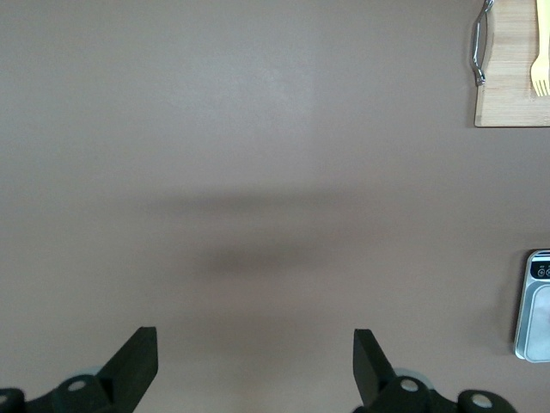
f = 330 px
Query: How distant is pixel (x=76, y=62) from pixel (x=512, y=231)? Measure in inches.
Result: Just about 28.2 inches.
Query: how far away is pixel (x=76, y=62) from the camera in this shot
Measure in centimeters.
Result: I'd say 45.4 centimeters.
